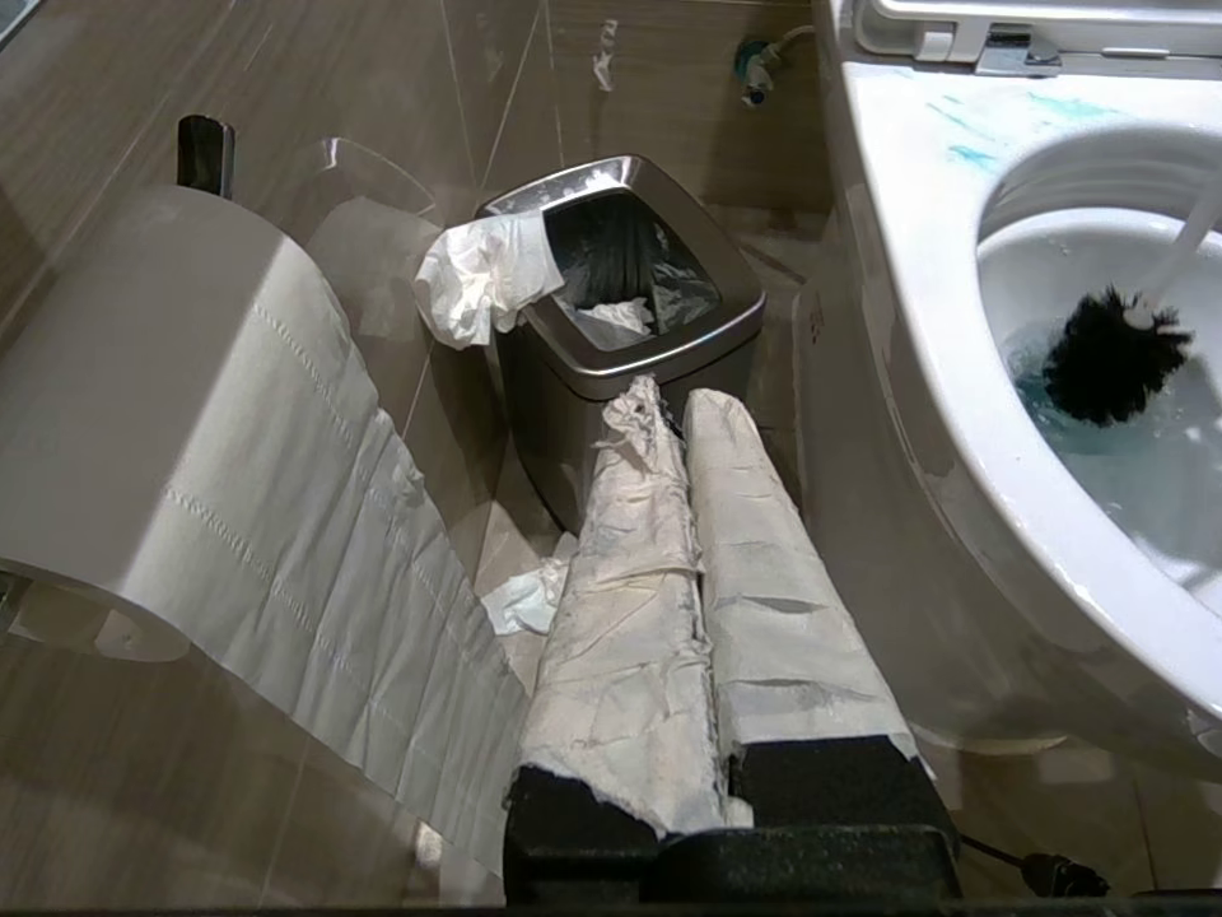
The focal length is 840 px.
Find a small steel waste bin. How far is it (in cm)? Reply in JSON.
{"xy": [696, 303], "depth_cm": 68.3}
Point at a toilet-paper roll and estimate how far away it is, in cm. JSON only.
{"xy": [171, 473], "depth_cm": 18.3}
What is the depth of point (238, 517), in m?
0.203
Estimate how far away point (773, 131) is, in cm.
100.7
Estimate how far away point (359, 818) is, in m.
0.549
